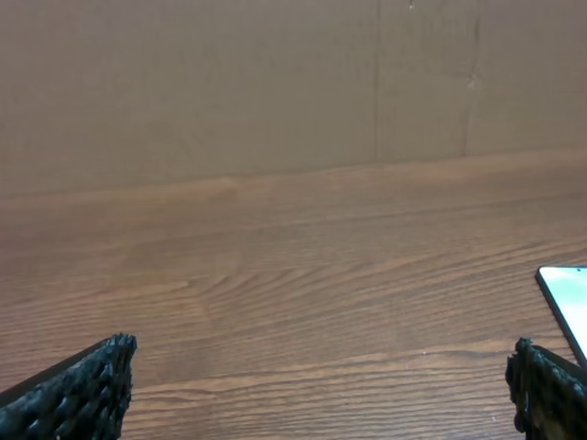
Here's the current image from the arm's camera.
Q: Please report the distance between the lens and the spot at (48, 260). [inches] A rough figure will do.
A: Approximately 18in.
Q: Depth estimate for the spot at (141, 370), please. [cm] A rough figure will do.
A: Approximately 31cm.
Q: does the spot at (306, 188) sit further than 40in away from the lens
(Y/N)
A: N.
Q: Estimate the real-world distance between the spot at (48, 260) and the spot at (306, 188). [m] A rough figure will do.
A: Approximately 0.32m.
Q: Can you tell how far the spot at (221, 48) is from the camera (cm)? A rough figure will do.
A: Approximately 54cm.
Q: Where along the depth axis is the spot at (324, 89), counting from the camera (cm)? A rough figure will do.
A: Approximately 57cm.
